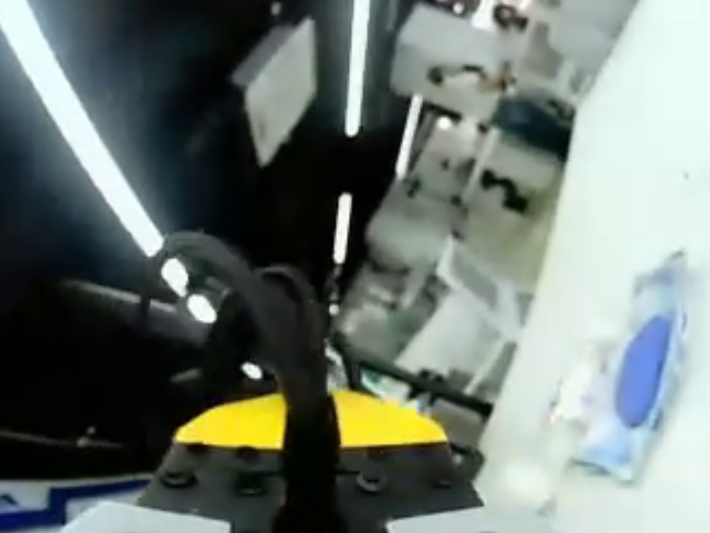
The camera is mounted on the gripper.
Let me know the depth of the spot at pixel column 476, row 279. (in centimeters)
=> Approx. 178.7 centimeters
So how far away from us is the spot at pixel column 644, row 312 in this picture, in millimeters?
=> Approx. 421 millimeters
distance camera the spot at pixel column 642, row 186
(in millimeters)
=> Approx. 580 millimeters
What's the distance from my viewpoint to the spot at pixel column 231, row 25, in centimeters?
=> Approx. 271.0 centimeters
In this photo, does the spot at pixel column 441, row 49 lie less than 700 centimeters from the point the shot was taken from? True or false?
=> True
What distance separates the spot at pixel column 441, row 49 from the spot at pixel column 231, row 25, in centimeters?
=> Approx. 257.8 centimeters
